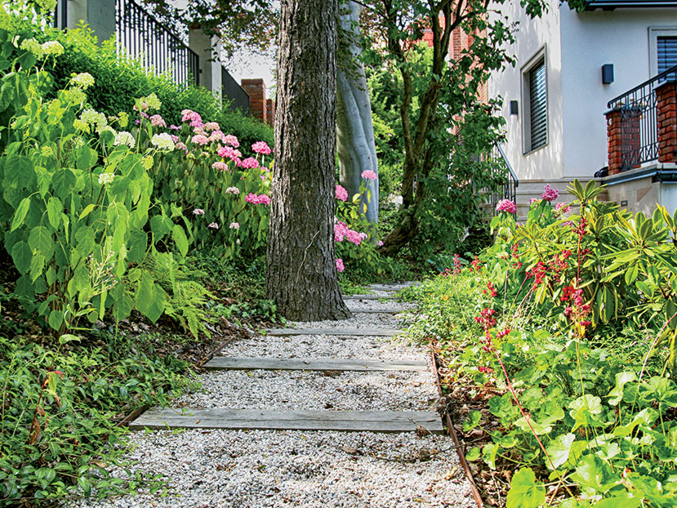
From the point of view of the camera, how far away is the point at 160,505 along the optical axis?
1.59m

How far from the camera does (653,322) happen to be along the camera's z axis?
101 inches

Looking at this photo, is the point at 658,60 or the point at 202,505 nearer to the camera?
the point at 202,505

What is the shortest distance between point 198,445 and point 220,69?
1162cm

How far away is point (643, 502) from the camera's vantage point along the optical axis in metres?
1.33

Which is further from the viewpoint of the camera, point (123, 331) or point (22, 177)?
point (123, 331)

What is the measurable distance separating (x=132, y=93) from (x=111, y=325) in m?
3.35

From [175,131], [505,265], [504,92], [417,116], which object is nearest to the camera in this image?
[505,265]

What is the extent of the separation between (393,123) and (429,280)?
1178 cm

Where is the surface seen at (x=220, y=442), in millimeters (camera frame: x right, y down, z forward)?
(-404, 646, 2049)

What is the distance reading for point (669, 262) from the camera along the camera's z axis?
6.27 feet

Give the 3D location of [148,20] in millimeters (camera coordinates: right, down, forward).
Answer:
(-2848, -3490, 8903)

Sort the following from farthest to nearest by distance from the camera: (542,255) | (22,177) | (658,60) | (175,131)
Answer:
(658,60) > (175,131) > (542,255) > (22,177)

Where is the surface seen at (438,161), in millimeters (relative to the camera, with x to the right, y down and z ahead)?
(1334, -1243, 8077)

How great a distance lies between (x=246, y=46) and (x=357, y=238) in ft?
25.9

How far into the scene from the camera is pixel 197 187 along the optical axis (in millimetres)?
4745

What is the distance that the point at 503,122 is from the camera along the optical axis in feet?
25.6

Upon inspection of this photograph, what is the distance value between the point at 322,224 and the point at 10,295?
217 cm

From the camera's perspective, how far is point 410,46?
743 centimetres

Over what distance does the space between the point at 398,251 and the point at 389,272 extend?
87cm

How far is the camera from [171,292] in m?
3.62

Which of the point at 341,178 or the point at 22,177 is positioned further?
the point at 341,178

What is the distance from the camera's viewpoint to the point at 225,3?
30.9 ft
